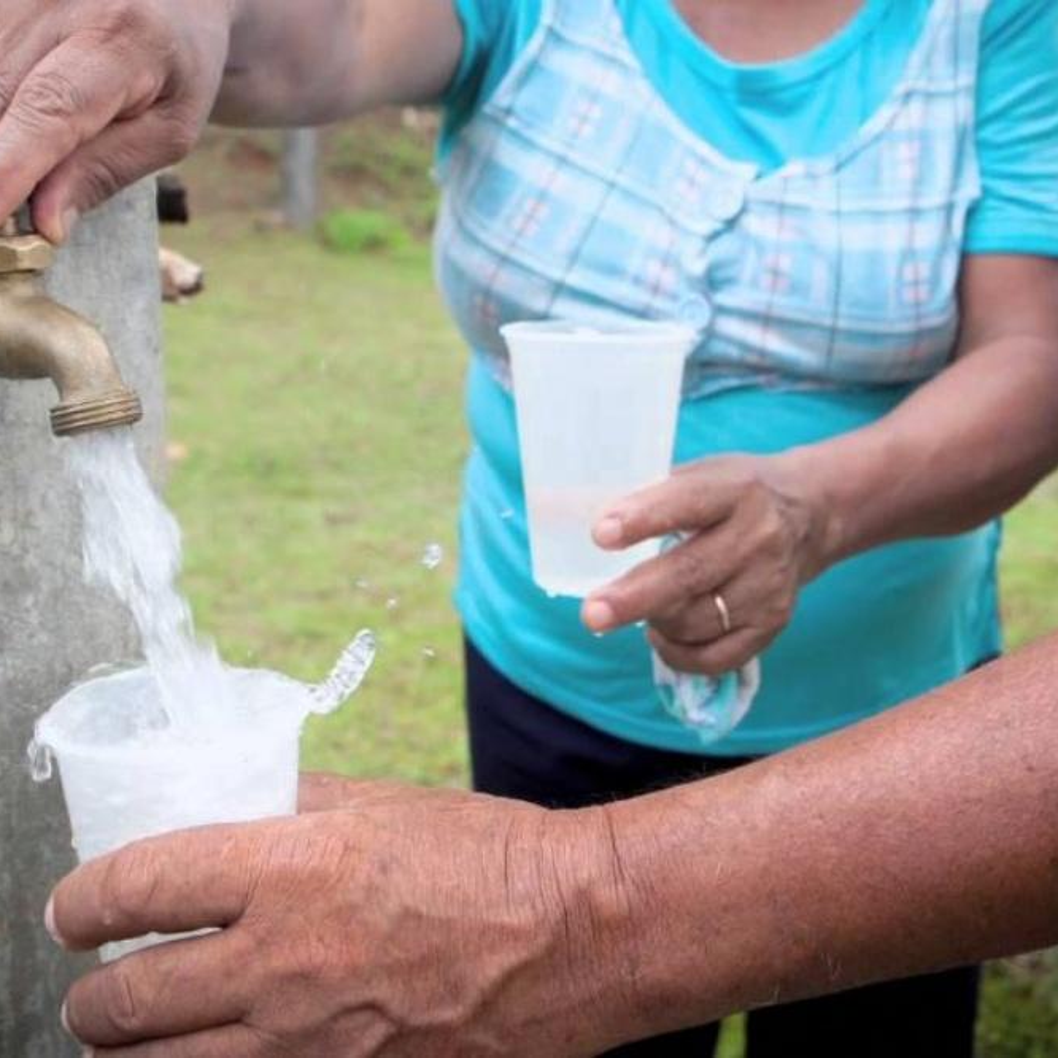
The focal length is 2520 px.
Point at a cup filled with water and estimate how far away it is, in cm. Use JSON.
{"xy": [180, 756], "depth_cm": 75.2}
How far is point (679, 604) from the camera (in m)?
0.953
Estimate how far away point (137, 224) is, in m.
0.895
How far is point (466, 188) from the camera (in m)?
1.079
